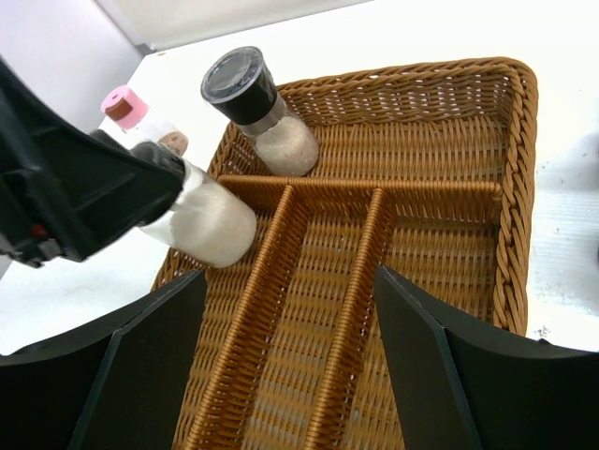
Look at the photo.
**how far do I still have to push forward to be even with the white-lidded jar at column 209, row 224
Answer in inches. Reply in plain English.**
In the gripper's forward direction, the gap from the tips to the white-lidded jar at column 209, row 224 measures 4.2 inches.

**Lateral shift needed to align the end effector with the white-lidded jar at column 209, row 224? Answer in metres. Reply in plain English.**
The TCP must translate sideways to align with the white-lidded jar at column 209, row 224, by 0.066 metres left.

